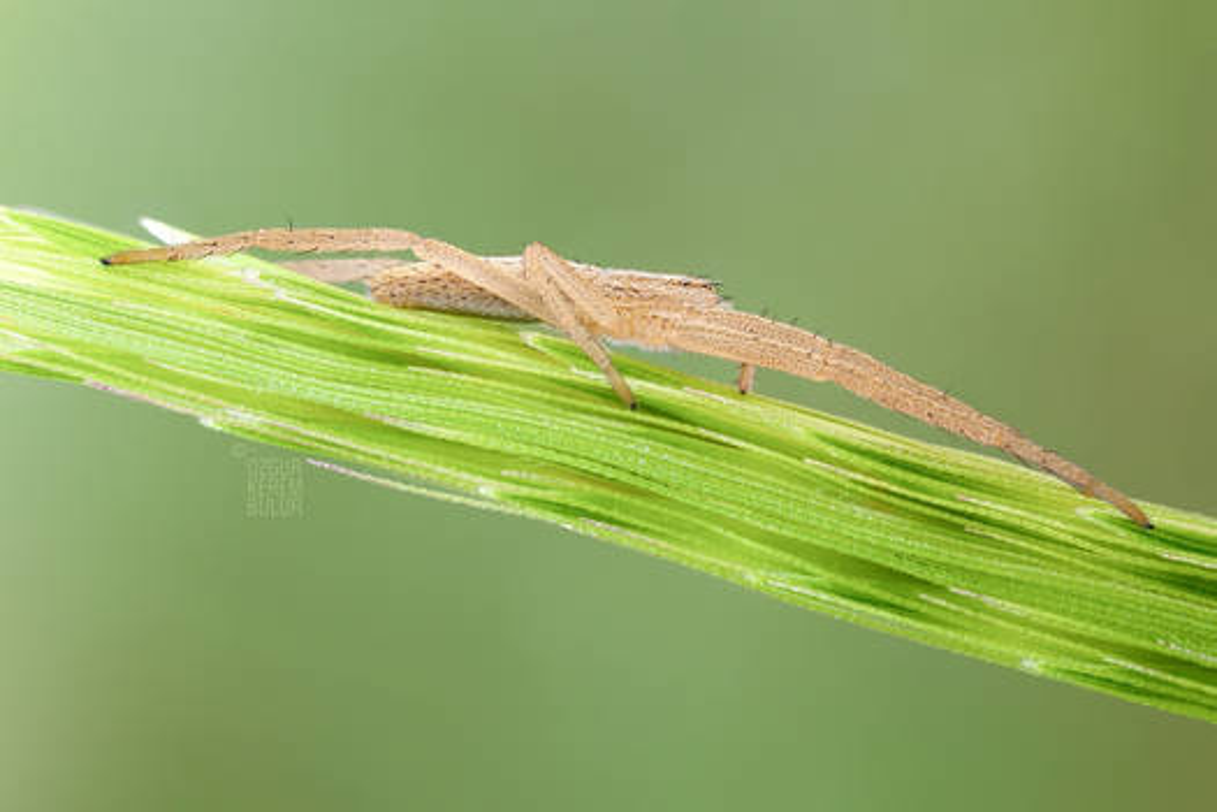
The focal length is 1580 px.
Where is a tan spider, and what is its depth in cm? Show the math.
Pixel: (631, 321)
Edges: (112, 256), (1150, 525)
Size in the image = sqrt((1150 - 112)^2 + (525 - 256)^2) = 1072 px
Actual size ≈ 2.3 cm
Depth = focal length * actual size / size in the image = 1580 * 2.3 / 1072 = 3.4 cm
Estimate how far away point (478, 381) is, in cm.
2.9
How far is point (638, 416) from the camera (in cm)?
3.0
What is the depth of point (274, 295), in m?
0.029
